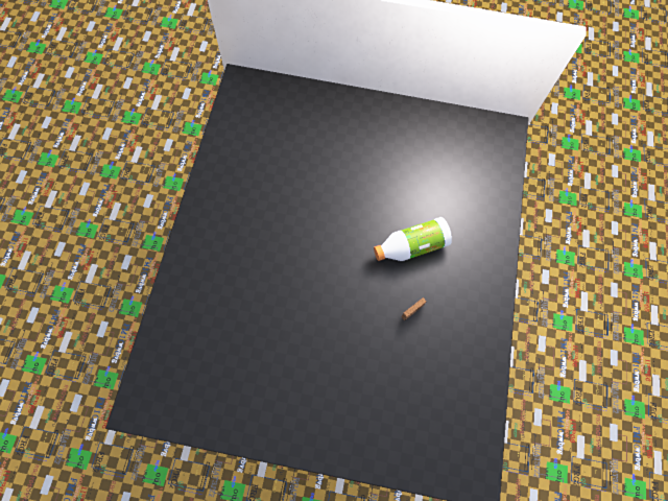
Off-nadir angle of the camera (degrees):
21 degrees
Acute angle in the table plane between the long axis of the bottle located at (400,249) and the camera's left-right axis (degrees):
20 degrees
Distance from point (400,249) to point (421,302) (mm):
114 mm
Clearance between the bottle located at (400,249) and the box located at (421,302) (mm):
89 mm
